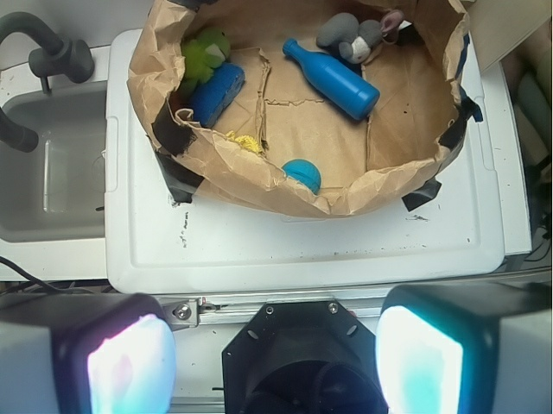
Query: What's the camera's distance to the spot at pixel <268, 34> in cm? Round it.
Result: 30
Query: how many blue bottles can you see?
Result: just one
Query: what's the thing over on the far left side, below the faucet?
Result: it's a gray sink.
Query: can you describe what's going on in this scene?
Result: the camera is looking down at a white surface next to a gray sink, with an open brown paper container sitting on it. there are a few toys and colorful objects inside the container. parts of the gripper show along the bottom, with bright glowing lights on both sides.
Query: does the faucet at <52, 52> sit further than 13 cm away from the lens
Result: yes
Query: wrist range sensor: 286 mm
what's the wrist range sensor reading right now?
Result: 286 mm
